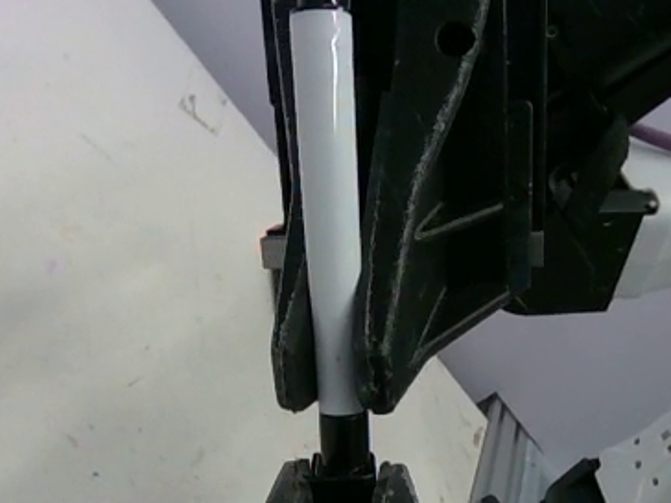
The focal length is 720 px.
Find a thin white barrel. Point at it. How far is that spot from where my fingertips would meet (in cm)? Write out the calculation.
Where the fingertips would meet: pixel (364, 472), depth ~ 14.8 cm
Thin white barrel: pixel (325, 201), depth ~ 11.5 cm
Ahead = object depth - fingertip depth = 11.5 - 14.8 = -3.3 cm
Right of the fingertips ~ -0.4 cm
Down from the fingertips ~ -4.9 cm
Total distance = sqrt(ahead**2 + right**2 + down**2) = sqrt((-3.3)**2 + (-0.4)**2 + (-4.9)**2) = 5.9 cm
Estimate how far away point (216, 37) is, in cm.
77.1
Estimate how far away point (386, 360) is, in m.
0.116
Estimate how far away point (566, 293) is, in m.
0.289
